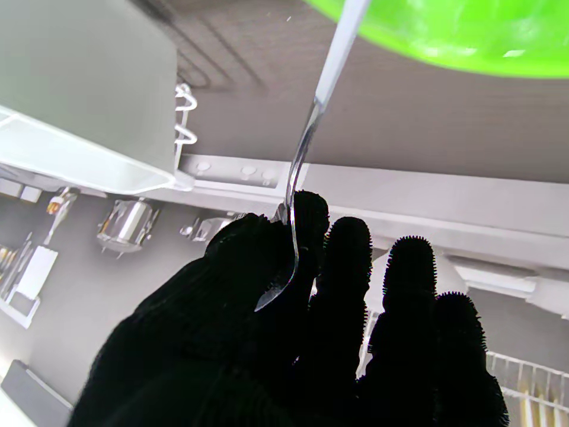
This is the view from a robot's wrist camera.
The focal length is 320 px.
How distant is the spot at <23, 271> from the spot at <527, 225>? Give it in cm. Digits only. Answer: 89.7
how much farther is the spot at <23, 271> compared to the spot at <513, 221>
Give it in cm. Digits only. Answer: 39.4
Between the spot at <564, 112> and the spot at <527, 225>, how much farther out is the latter? Give it in cm. Digits only. Answer: 10.0
Can you tell me whether the spot at <383, 250> or the spot at <96, 286> is closer to the camera? Answer: spot at <383, 250>
How far does the camera sit from the spot at <355, 95>? Give it in cm. Digits only. Answer: 25.6
